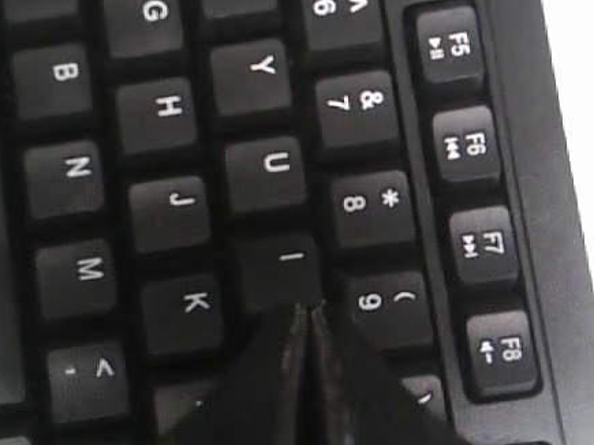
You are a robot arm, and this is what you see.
Q1. Tell me the sideways offset of the keyboard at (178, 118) relative to the end effector. Answer in cm. Answer in a sentence.
A1. It's 2.4 cm left.

Q2. How much further along its pointing direction must the tool tip go to reach the level of the keyboard? Answer in cm. Tell me briefly.
A2. 2.5 cm forward.

Q3. How far up or down in the gripper frame must the TCP shift to be aligned with the keyboard? Answer in cm. Answer in a sentence.
A3. Shift 4.3 cm up to line up.

